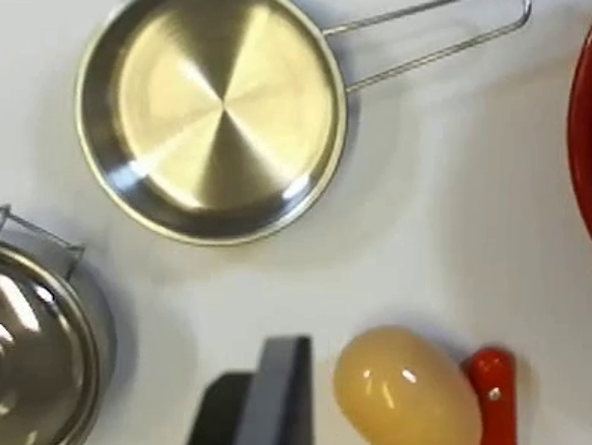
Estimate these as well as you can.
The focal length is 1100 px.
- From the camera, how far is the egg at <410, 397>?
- 40.0 centimetres
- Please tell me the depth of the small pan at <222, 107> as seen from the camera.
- 41.9 centimetres
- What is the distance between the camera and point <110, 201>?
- 44.7 centimetres
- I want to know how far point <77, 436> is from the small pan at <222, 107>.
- 14.0 centimetres
